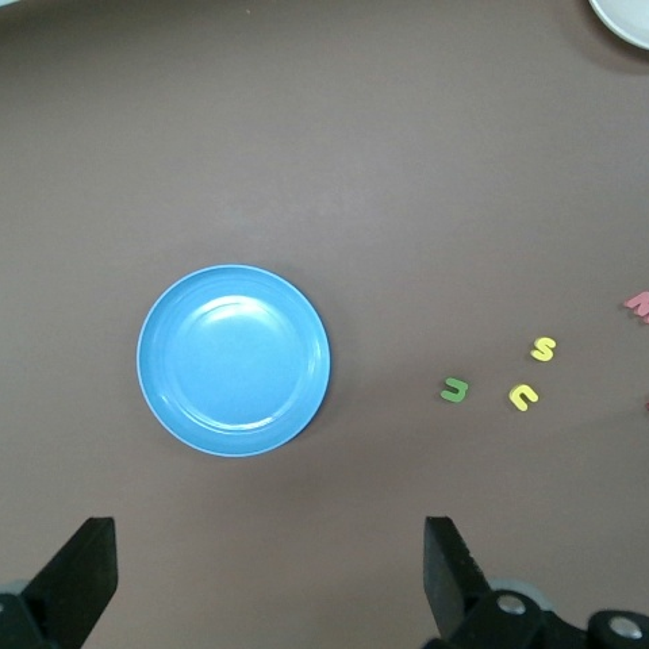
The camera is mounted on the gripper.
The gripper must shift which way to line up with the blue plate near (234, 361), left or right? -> left
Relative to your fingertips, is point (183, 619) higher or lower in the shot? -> lower
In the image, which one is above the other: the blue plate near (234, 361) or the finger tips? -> the blue plate near (234, 361)
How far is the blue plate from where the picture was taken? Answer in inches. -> approx. 21.8 inches
